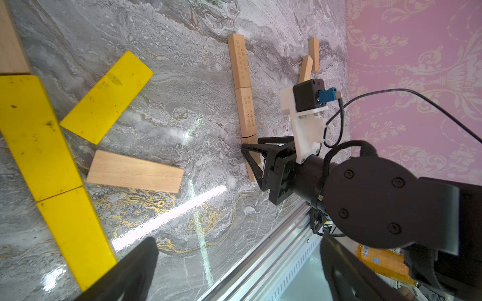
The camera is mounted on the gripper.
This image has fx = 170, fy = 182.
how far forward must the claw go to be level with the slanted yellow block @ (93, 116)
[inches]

Still 3.5 inches.

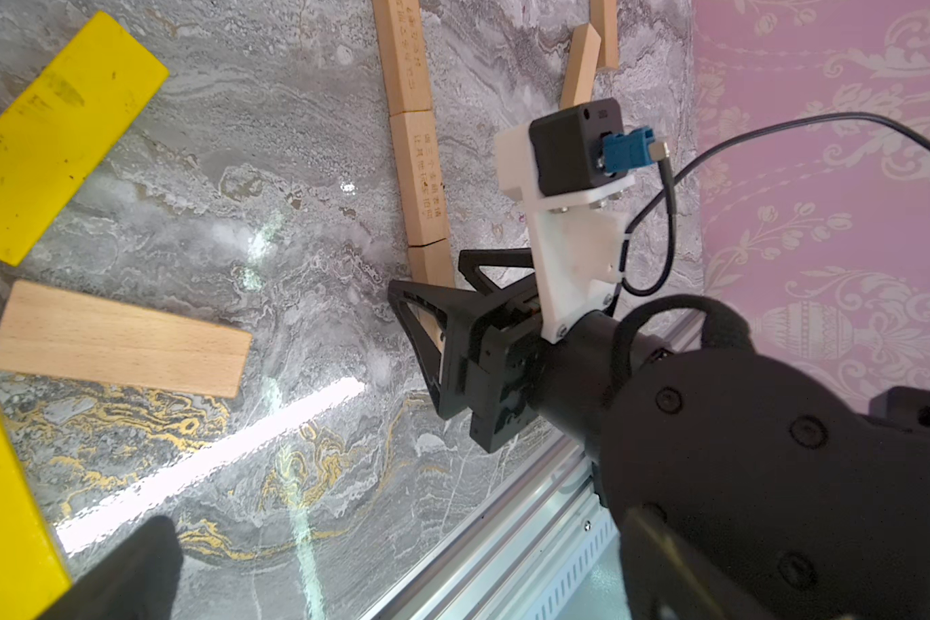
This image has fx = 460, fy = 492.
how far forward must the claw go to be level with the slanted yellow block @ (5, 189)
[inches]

Still 3.5 inches.

